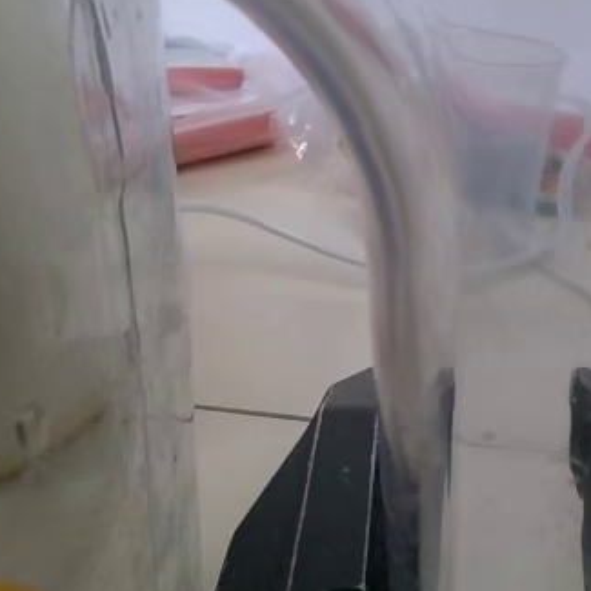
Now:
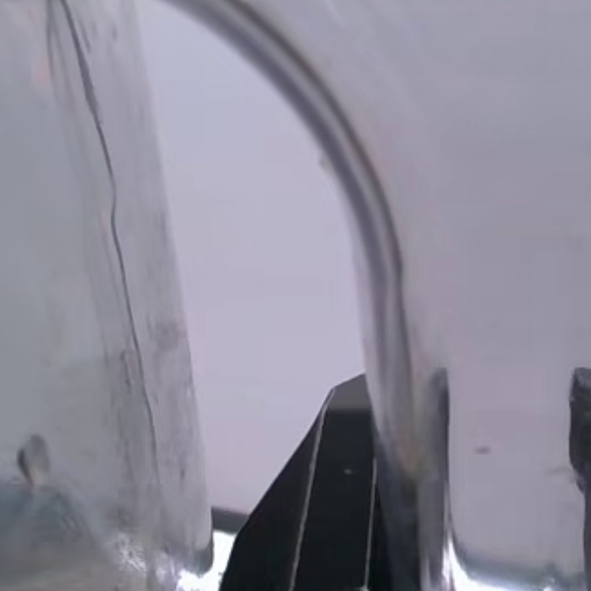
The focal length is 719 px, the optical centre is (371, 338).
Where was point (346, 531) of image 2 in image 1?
on the gripper
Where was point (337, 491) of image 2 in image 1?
on the gripper
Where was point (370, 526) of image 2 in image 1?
on the gripper
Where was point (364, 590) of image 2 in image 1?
on the gripper
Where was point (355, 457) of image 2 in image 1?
on the gripper
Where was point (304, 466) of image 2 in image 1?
on the gripper
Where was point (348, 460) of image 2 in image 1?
on the gripper
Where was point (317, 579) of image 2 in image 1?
on the gripper
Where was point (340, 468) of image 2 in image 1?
on the gripper
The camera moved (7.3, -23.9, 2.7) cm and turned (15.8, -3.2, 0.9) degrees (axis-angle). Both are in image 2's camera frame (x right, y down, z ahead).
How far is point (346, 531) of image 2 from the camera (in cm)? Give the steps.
In image 1: it moves with the camera, so can't triangulate
Depth: about 6.5 cm
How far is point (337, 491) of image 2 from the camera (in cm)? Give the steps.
In image 1: it moves with the camera, so can't triangulate
Depth: about 6.8 cm
